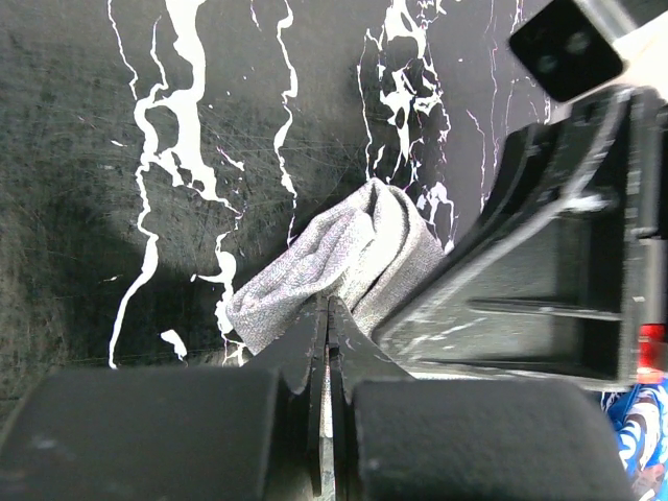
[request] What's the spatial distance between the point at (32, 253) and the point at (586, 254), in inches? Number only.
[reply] 6.6
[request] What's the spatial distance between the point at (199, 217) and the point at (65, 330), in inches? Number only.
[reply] 2.0
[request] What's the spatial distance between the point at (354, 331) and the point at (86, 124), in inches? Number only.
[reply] 3.6
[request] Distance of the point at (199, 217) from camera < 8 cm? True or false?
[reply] False.
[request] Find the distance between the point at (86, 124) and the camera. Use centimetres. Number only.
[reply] 11.1
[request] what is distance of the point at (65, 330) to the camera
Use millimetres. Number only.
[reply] 112
